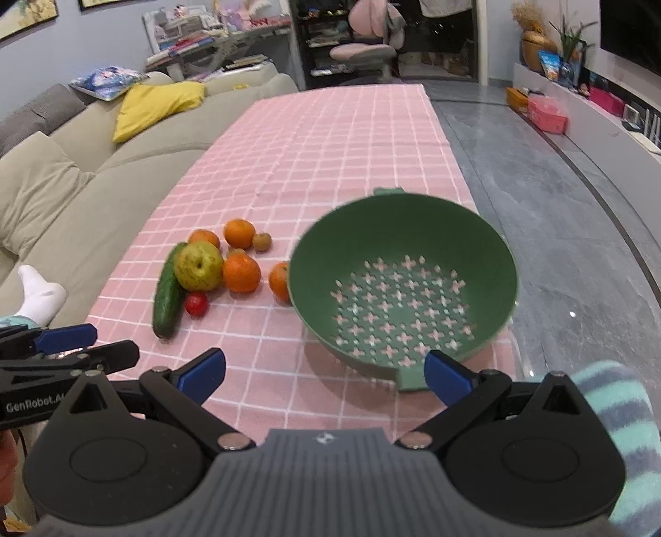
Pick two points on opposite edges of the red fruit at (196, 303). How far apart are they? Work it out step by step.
Actual span: about 3.0 cm
Edge pixels: (196, 291), (196, 317)
Span in the image = 317 - 291 = 26 px
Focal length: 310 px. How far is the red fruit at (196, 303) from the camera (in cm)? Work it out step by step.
Depth = focal length * actual span / span in the image = 310 * 3.0 / 26 = 35.8 cm
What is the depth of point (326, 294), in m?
0.32
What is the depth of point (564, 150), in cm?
127.5
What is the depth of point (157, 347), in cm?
32.9
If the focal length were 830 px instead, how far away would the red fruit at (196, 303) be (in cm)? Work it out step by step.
Depth = focal length * actual span / span in the image = 830 * 3.0 / 26 = 95.8 cm
